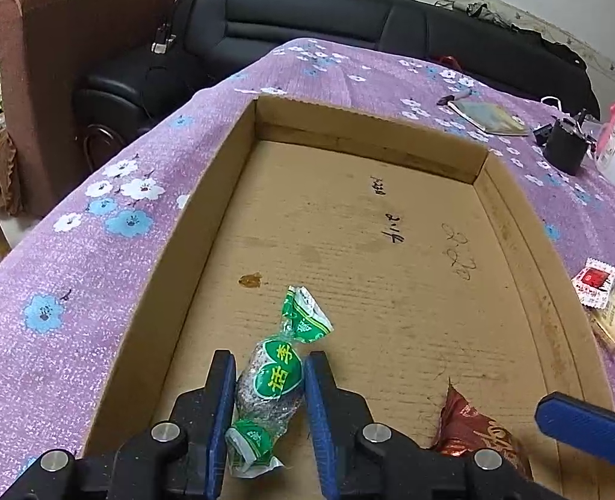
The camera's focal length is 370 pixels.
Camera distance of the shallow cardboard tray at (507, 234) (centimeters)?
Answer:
24.0 cm
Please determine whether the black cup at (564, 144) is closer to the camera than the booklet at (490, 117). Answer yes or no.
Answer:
Yes
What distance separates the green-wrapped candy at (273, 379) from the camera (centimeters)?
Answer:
10.7 cm
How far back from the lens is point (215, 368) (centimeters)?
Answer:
10.4 cm
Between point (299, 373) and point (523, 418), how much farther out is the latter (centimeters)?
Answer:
3.4 cm
